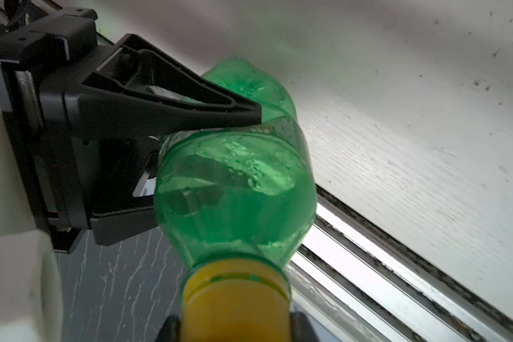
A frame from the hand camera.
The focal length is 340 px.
If a flash went off at the camera, which object would its light reach first, the yellow cap located at (236,328) or the green bottle located at (236,184)?
Answer: The yellow cap.
If pixel size alone were used to judge real size, would that method underestimate or overestimate the yellow cap located at (236,328) relative to the green bottle located at (236,184)?
Answer: Overestimate.
